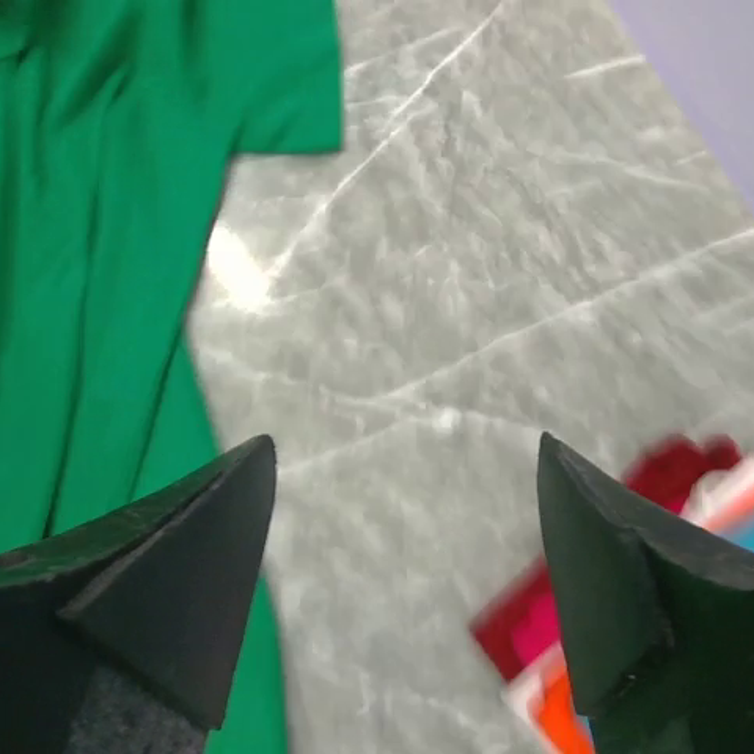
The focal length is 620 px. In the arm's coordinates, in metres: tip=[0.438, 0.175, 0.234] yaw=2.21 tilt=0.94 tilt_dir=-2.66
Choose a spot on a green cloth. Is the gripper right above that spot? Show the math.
Green cloth: at (79, 126)
Where the gripper would land: (343, 420)
Gap right in the picture ≈ -0.148 m
Gap up in the picture ≈ 0.166 m
Picture right, in the arm's axes = (cos(yaw), sin(yaw)) = (cos(2.21), sin(2.21)) = (-0.597, 0.803)
Picture up, in the arm's axes = (-sin(yaw), cos(yaw)) = (-0.803, -0.597)
Move = gap right * picture right + gap up * picture up = -0.148 * (-0.597, 0.803) + 0.166 * (-0.803, -0.597) = (-0.045, -0.218) m
New position = tip + move = (0.438, 0.175) + (-0.045, -0.218) = (0.393, -0.043) m
Length of the move = sqrt((-0.045)^2 + (-0.218)^2) = 0.223 m
Lined up (within 0.02 m)? 0.223 >= 0.02, so no
